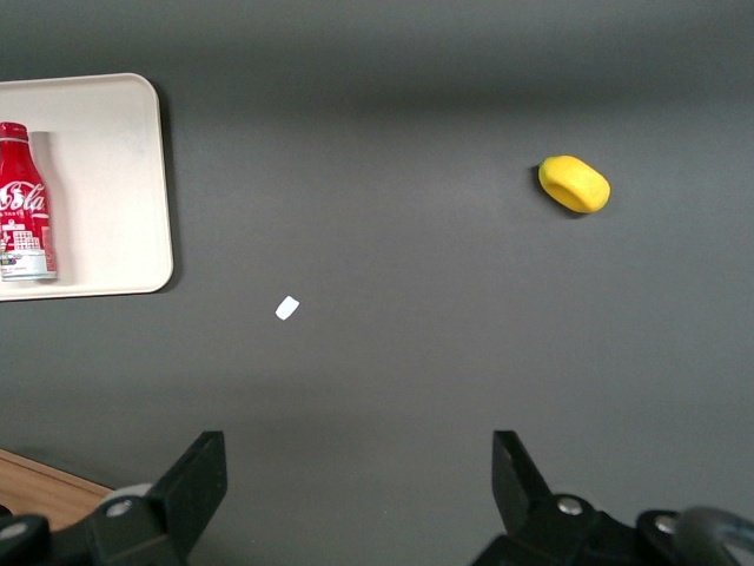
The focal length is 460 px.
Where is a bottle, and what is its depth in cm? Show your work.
Location: (24, 201)
Opposite edges: (28, 135), (28, 280)
Span in the image = 280 - 135 = 145 px
Real span ~ 17.6 cm
Distance = focal length * real span / span in the image = 460 * 17.6 / 145 = 55.8 cm
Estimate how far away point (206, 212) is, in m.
0.568
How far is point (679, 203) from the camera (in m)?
0.555
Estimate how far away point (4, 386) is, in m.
0.585
